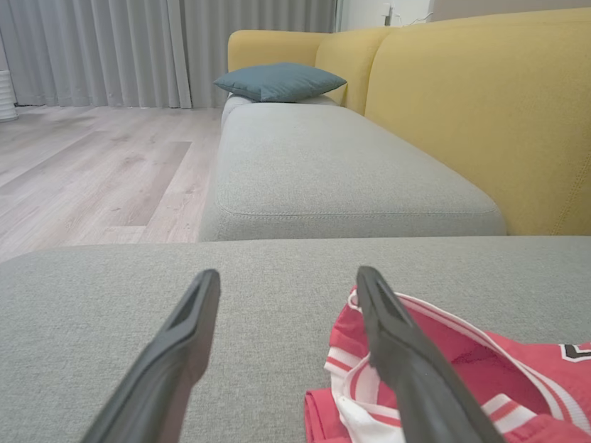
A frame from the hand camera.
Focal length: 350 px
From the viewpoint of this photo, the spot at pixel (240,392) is 0.2m away.
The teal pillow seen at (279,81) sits 1.6m from the camera.
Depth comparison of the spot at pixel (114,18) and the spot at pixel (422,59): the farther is the spot at pixel (114,18).
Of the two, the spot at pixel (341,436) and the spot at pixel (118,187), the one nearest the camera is the spot at pixel (341,436).
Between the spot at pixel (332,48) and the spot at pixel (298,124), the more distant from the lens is the spot at pixel (332,48).
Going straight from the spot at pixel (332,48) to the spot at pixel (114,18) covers 2.2m.
